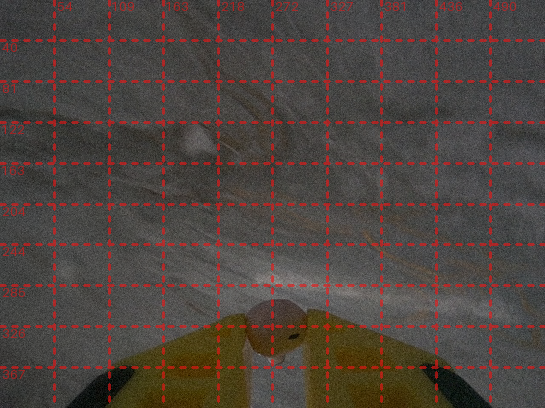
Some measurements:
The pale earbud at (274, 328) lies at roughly 81 mm from the camera.
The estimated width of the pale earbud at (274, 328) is 15 mm.
